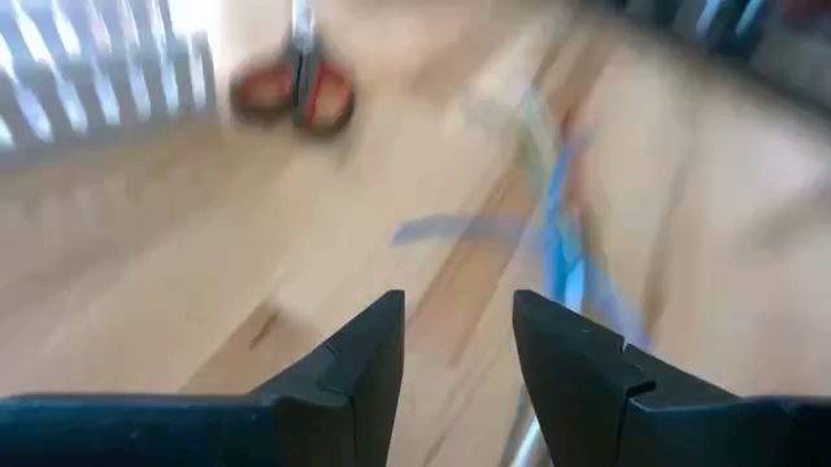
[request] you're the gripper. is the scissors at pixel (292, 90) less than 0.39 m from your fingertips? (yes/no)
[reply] Yes.
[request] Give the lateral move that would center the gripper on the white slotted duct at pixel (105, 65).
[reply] Left: 15.2 cm.
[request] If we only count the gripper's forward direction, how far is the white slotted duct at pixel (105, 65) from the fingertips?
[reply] Approx. 10.7 cm.
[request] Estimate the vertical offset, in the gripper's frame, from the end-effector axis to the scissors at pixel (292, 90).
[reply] Up: 5.3 cm.
